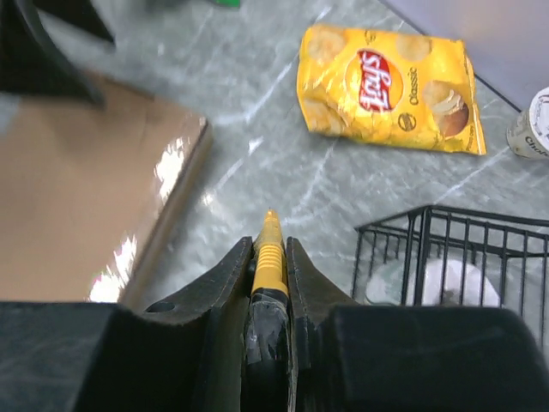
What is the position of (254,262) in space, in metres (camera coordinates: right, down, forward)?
(-0.010, 0.021, 0.122)

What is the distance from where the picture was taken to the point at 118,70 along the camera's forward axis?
0.43 m

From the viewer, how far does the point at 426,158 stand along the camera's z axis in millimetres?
447

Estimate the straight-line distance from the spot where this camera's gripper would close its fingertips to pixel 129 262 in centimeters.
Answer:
23.3

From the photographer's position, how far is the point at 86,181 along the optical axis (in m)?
0.34

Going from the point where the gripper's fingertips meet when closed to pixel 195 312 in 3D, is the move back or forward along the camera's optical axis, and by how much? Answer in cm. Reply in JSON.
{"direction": "back", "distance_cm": 7.9}

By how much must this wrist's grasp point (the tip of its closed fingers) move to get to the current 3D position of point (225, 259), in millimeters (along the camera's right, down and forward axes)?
(-14, 0, -35)

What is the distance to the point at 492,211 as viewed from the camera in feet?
1.45

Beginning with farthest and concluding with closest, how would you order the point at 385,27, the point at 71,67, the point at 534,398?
the point at 385,27 > the point at 71,67 > the point at 534,398

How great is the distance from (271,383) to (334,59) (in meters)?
0.42

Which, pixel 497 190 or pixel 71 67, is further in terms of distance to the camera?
pixel 497 190

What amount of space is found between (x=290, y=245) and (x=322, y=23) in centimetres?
43.5

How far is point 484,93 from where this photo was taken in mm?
474

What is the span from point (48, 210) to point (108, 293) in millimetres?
102

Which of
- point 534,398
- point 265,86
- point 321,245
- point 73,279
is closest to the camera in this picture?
point 534,398

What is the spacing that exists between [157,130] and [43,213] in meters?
0.14

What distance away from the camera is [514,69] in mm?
445

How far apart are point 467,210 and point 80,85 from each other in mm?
325

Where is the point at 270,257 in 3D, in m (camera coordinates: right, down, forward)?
(-0.004, 0.019, 0.122)

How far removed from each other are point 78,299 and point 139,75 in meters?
0.28

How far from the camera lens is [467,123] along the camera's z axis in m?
0.43

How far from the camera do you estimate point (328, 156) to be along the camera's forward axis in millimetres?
435

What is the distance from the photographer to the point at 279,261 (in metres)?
0.12

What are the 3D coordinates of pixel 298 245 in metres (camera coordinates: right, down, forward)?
(0.007, 0.016, 0.134)

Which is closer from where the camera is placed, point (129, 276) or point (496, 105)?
point (129, 276)

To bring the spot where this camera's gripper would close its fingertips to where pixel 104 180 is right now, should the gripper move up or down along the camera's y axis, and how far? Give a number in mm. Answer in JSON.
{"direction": "up", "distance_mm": 42}
